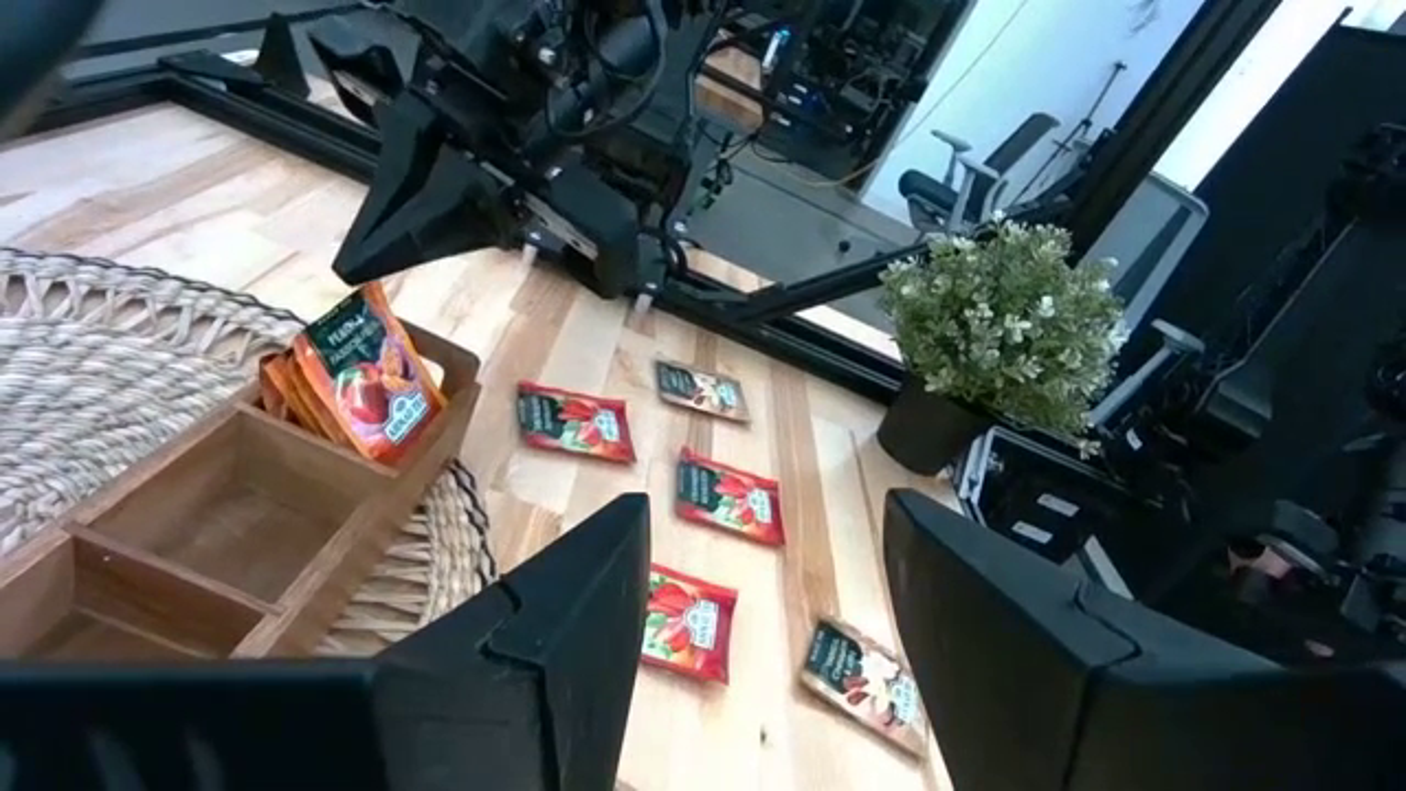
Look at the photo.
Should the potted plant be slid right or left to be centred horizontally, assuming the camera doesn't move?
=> left
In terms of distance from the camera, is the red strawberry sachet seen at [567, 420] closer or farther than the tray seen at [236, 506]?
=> farther
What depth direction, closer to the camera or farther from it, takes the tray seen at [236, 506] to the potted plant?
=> farther
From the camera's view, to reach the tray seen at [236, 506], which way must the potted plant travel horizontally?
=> left
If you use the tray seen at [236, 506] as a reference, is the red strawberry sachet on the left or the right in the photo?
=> right
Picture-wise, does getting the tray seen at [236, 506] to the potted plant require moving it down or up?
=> up
